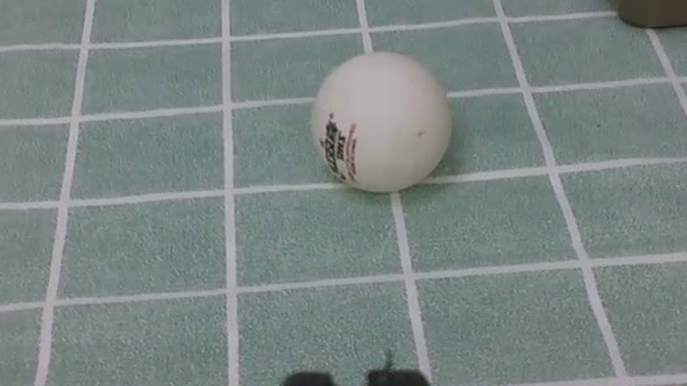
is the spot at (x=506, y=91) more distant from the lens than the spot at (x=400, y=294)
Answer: yes
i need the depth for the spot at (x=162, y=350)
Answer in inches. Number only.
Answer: 11.6
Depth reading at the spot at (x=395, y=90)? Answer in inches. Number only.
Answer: 12.4
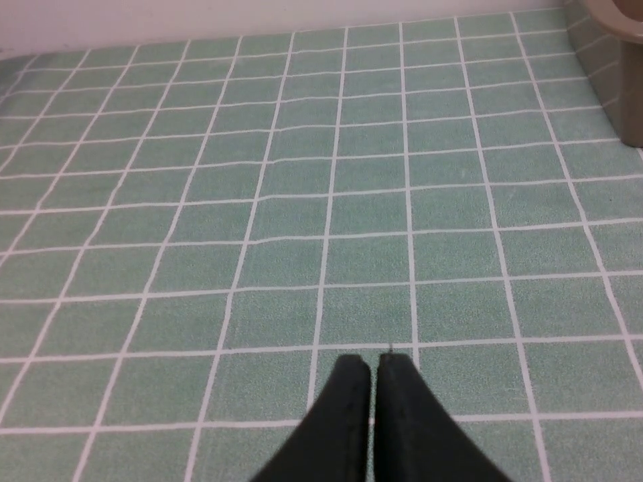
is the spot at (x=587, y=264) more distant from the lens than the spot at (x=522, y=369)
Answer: yes
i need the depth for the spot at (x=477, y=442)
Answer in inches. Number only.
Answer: 9.4
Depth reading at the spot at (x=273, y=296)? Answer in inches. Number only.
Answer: 12.2
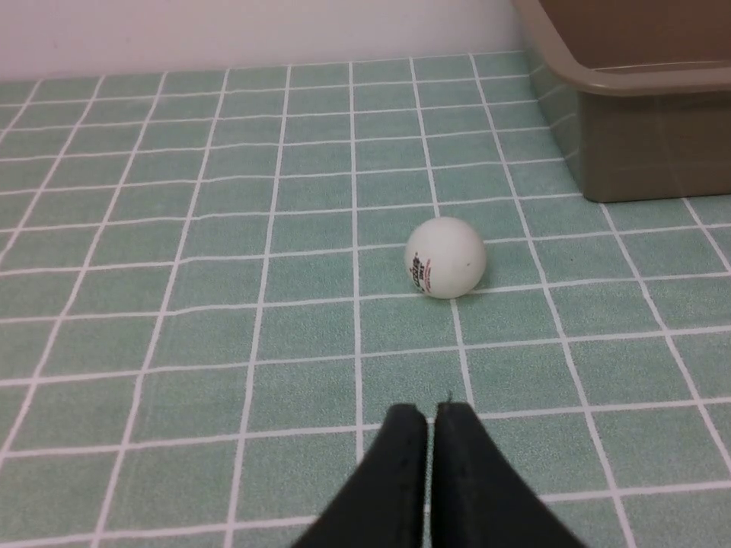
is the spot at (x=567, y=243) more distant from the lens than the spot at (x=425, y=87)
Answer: no
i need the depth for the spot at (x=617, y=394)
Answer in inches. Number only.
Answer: 11.3
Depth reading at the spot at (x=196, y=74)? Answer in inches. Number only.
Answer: 21.2
